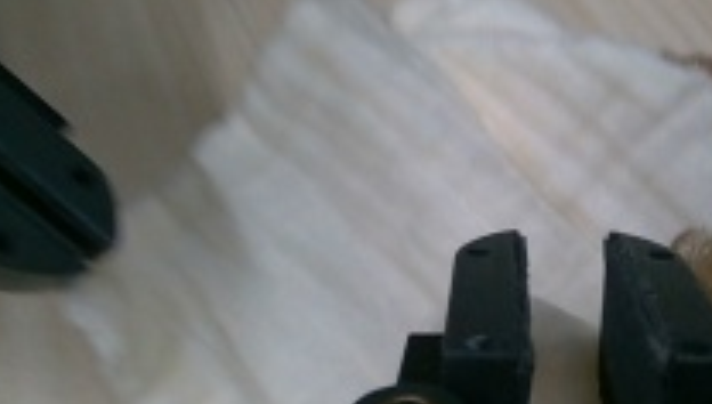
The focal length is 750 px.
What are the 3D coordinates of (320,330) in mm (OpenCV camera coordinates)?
(-6, 25, 148)

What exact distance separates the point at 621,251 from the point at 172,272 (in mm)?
102

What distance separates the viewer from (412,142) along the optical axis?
13.7 cm

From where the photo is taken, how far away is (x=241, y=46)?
0.199m

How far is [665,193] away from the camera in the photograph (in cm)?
11.5

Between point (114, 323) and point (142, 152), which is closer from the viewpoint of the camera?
point (114, 323)

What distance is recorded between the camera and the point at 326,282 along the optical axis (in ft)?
0.488

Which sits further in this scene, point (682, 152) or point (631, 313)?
point (682, 152)

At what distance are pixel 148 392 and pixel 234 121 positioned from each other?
6.0 cm

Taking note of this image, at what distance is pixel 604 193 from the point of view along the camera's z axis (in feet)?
0.401

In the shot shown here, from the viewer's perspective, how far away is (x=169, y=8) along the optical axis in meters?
0.210

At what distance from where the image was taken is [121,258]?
0.167m

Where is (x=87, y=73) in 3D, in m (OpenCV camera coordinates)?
(-0.066, -0.032, 0.203)

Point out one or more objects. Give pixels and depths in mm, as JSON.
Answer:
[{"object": "cloth", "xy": [330, 203], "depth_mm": 153}]

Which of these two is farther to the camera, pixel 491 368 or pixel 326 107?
pixel 326 107

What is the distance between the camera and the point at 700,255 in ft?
0.357

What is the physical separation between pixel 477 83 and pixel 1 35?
138mm

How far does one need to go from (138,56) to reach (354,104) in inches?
2.99
